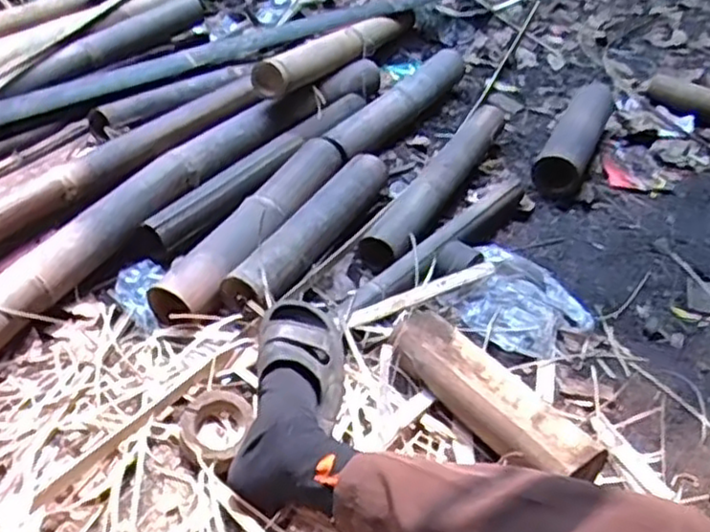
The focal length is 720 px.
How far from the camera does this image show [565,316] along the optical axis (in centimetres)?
108.1

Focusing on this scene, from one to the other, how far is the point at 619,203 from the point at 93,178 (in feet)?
3.012

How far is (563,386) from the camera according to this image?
3.227ft

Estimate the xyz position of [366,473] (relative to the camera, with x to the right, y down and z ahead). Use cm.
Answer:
(1.1, 19.8, 69.3)

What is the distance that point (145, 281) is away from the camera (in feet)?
3.450

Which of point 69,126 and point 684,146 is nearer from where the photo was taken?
point 69,126

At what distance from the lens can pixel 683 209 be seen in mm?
1349

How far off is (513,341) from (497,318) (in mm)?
41

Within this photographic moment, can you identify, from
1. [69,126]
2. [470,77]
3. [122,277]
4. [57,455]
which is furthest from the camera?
[470,77]

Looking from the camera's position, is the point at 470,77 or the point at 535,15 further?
the point at 535,15

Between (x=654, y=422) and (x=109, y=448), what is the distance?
2.222 ft

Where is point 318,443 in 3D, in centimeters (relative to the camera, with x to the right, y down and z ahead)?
(-3.9, 18.6, 75.7)

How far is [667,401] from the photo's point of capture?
0.953m

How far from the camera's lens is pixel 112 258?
1069mm

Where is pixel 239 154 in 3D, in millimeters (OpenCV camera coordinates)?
(-201, -195, 1265)

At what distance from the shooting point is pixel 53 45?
1.365 meters

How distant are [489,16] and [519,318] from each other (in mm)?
1187

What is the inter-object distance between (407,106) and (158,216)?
584 mm

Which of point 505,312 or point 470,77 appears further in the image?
point 470,77

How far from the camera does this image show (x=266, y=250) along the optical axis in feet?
3.398

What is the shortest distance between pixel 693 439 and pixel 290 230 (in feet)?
2.031

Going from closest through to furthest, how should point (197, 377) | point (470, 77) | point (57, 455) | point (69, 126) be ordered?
point (57, 455) < point (197, 377) < point (69, 126) < point (470, 77)

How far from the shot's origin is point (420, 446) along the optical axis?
34.49 inches
